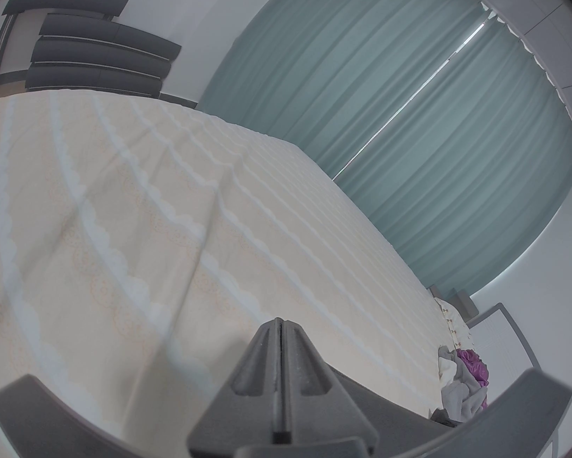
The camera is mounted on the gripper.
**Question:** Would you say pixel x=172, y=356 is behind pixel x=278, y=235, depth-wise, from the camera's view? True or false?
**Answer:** false

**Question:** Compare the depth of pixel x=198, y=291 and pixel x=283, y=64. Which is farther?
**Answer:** It's pixel x=283, y=64.

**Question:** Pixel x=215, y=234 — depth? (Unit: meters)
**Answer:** Pixel x=215, y=234 sits about 0.192 meters away.

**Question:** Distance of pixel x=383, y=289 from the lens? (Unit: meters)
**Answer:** 0.428 meters, roughly.

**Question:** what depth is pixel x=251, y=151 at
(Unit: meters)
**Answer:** It's roughly 0.464 meters from the lens.

